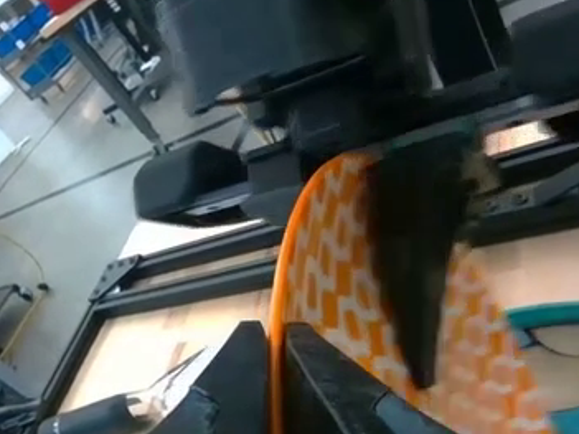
Q: The spot at pixel x=122, y=99 farther than the spot at pixel x=485, y=419 by (m)?
A: The spot at pixel x=122, y=99 is 2.74 m farther back.
Q: So how much further back is the spot at pixel x=14, y=75 than the spot at pixel x=14, y=263, then (m)?
A: Around 2.20 m deeper.
Q: For the spot at pixel x=38, y=424 and the orange-patterned plate at pixel x=353, y=302, how much farther from the camera is the first (m)?
A: The spot at pixel x=38, y=424 is 0.34 m farther back.
